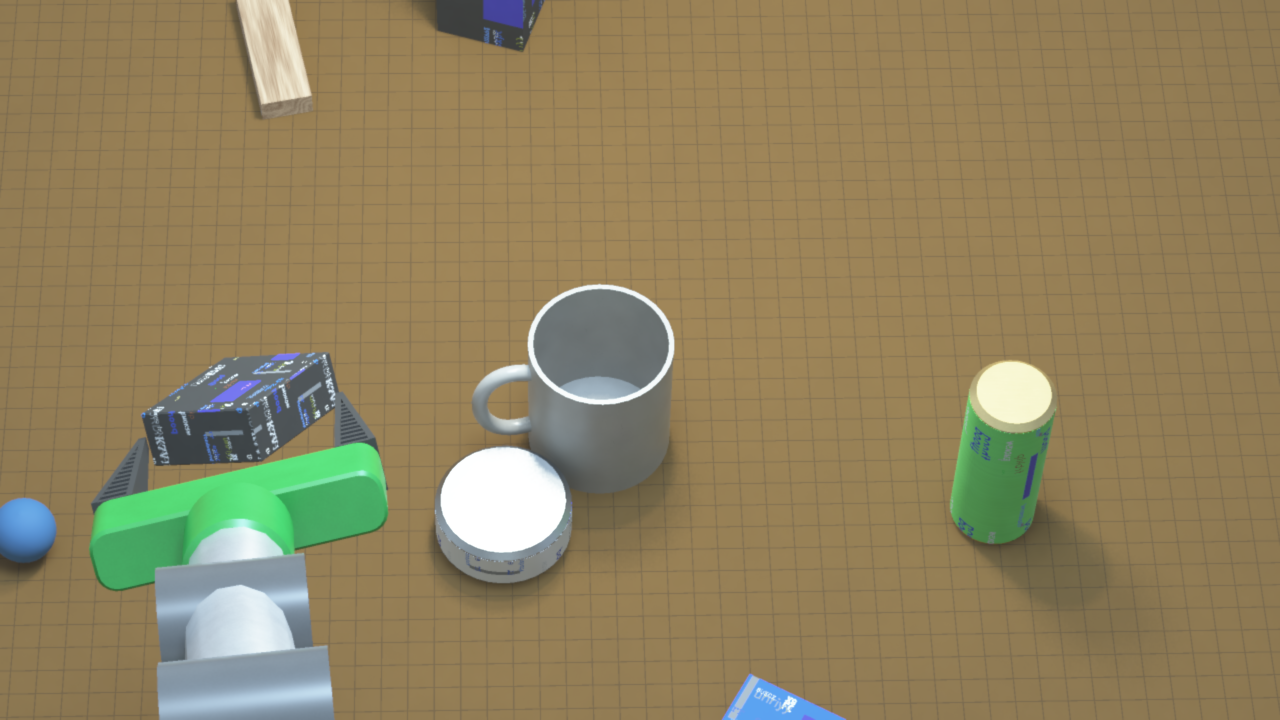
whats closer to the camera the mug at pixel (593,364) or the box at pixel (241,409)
the box
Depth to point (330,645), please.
roughly 2.2 meters
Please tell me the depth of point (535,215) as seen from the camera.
roughly 2.4 meters
